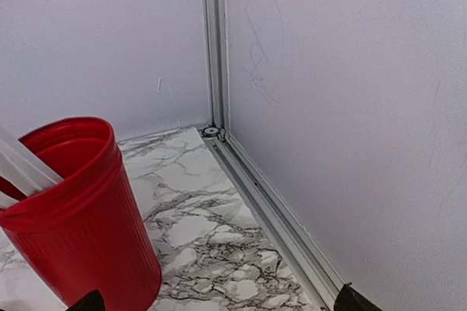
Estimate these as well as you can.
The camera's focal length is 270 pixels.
Operator: Is the target, the red cup, left or right of where the fingers are? Return JSON.
Robot: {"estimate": "left"}
Operator: What advance is still needed to bring the fingertips level with the red cup? I need it in centimeters. Return JSON.
Robot: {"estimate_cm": 5}
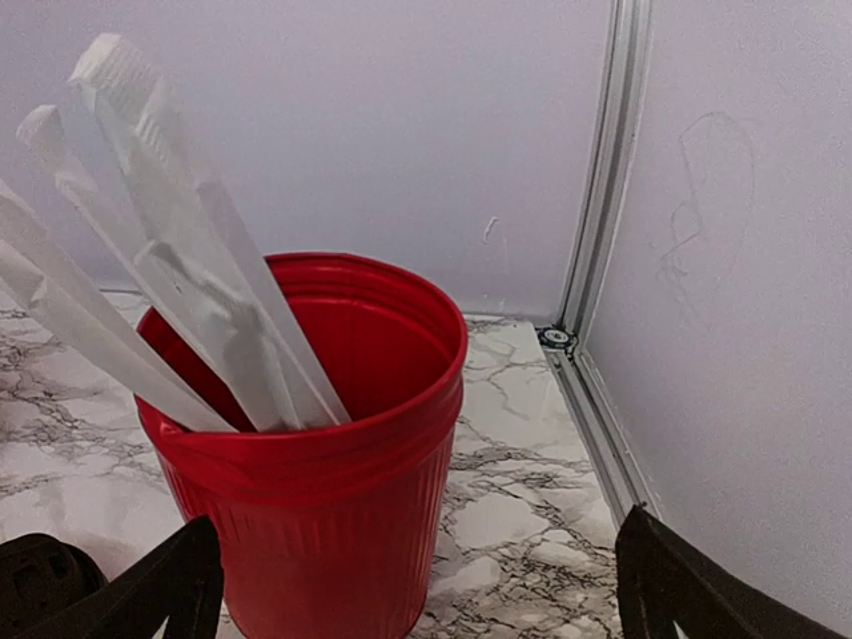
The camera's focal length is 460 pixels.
Operator: Is the target, the red cup, left or right of where the fingers are? Return JSON.
Robot: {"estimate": "left"}
Operator: What advance is still needed to bring the fingertips level with the red cup? I need it in centimeters. Return JSON.
Robot: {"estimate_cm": 1}
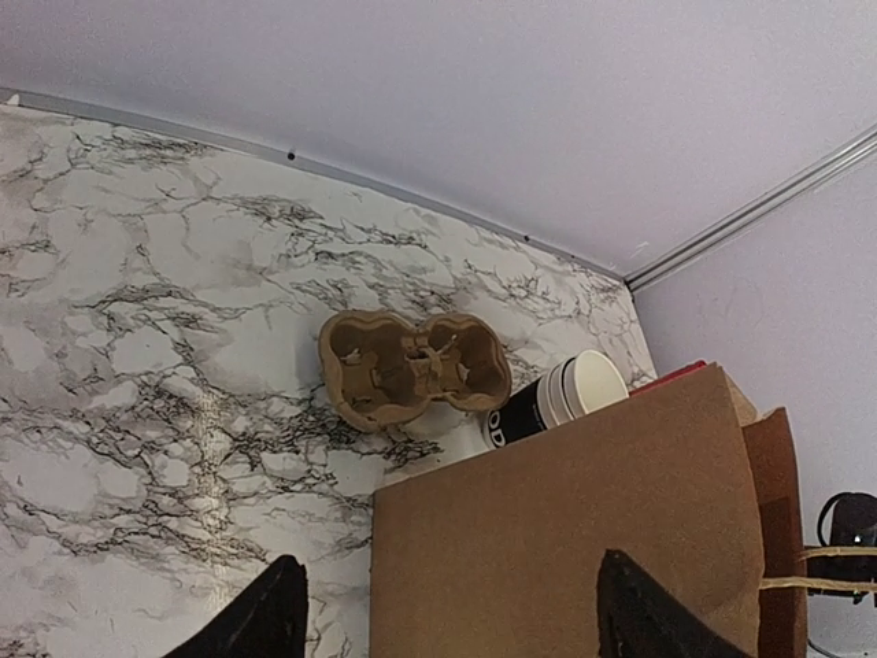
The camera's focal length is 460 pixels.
Operator: Is the target, the brown holder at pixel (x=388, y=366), left or right of where the fingers are? Return JSON.
Robot: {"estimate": "left"}
Operator: What advance is still needed to bring the fingertips level with the brown holder? I need it in centimeters. Return JSON.
Robot: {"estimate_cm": 32}
